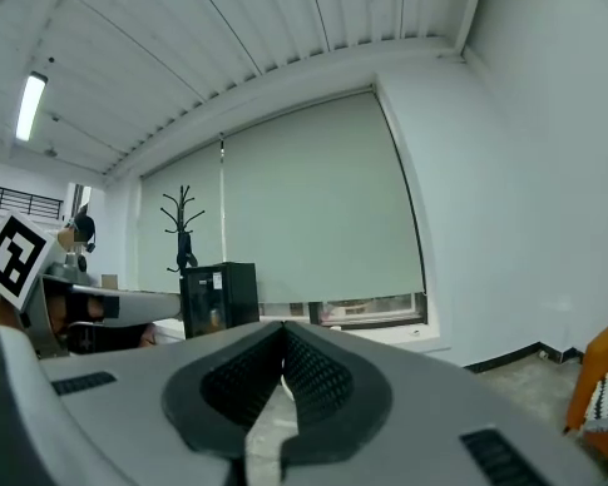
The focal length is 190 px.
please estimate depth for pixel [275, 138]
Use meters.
The depth is 1.723 meters.
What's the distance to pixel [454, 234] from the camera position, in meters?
Depth: 1.103 meters.
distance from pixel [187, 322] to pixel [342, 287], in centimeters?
Approximately 120.1 centimeters.
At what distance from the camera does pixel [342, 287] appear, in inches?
The camera is 58.2 inches from pixel [342, 287].
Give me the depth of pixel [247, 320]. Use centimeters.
Around 125.5 centimeters.
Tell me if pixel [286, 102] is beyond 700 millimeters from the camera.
Yes.
